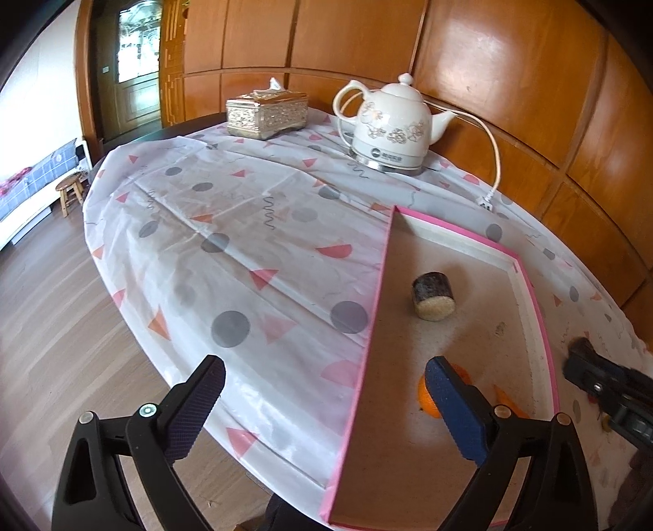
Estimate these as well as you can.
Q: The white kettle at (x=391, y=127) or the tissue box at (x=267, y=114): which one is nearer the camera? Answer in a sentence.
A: Measured from the camera, the closer of the white kettle at (x=391, y=127) and the tissue box at (x=267, y=114) is the white kettle.
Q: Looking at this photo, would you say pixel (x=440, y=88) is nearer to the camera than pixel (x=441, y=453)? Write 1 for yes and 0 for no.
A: 0
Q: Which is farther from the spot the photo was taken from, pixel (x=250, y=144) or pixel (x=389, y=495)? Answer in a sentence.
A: Given pixel (x=250, y=144) and pixel (x=389, y=495), the farther one from the lens is pixel (x=250, y=144).
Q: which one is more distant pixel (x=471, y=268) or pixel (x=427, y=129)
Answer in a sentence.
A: Comparing pixel (x=471, y=268) with pixel (x=427, y=129), the object at greater depth is pixel (x=427, y=129).
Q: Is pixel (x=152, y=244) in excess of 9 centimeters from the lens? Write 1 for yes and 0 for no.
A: 1
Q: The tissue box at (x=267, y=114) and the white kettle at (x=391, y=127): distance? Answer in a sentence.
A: The vector from the tissue box at (x=267, y=114) to the white kettle at (x=391, y=127) has a length of 25.6 centimeters.
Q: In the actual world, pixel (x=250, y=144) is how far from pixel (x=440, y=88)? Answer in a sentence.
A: The distance of pixel (x=250, y=144) from pixel (x=440, y=88) is about 41.9 centimeters.
